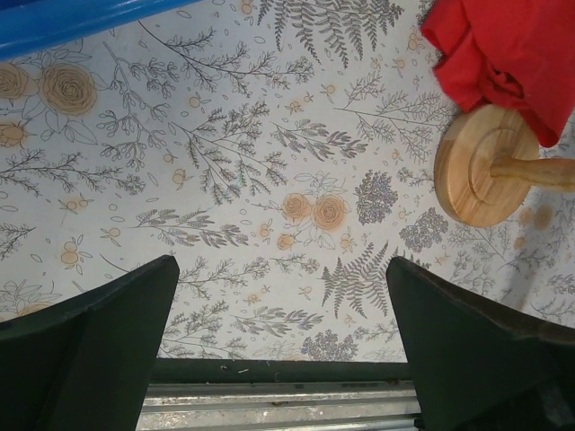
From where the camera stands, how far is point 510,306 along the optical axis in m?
0.54

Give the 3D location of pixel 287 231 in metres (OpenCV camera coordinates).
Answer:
(-0.002, 0.011, 0.371)

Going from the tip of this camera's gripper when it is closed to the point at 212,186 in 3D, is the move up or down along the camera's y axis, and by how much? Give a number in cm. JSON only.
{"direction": "up", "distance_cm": 5.1}

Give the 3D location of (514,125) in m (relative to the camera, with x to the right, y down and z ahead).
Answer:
(0.273, -0.116, 0.419)

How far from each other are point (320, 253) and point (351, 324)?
11.0cm

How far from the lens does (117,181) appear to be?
301 millimetres

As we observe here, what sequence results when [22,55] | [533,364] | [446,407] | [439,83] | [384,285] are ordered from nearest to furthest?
[533,364] → [446,407] → [22,55] → [439,83] → [384,285]

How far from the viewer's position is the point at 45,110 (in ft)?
0.89

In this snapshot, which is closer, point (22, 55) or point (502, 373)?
point (502, 373)

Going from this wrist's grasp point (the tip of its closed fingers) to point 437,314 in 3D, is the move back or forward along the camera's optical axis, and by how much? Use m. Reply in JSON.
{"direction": "back", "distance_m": 0.046}

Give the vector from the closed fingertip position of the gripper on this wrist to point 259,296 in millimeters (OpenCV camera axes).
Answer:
(-29, 64, 228)

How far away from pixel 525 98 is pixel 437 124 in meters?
0.11

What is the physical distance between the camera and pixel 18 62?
0.26 m

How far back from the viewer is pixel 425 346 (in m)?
0.11

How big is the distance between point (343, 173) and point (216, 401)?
290 mm

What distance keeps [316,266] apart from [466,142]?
0.22 m

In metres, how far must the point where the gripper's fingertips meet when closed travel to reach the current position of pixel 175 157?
0.21

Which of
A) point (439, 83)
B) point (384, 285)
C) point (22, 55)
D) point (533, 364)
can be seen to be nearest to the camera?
point (533, 364)

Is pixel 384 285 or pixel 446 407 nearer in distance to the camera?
pixel 446 407

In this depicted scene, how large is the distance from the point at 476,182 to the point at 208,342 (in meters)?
0.36

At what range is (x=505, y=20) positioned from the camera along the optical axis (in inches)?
14.52

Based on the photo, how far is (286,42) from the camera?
324mm

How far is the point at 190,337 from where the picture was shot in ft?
1.18

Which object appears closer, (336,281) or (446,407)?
(446,407)

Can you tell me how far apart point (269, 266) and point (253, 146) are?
126mm

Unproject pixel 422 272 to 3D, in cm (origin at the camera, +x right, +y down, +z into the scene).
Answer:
(4.7, 1.8, 12.2)

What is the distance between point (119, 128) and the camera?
29.2 centimetres
